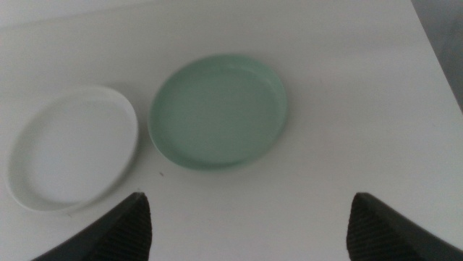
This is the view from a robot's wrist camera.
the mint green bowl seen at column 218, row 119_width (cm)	18.1
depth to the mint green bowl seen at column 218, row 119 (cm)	43.2
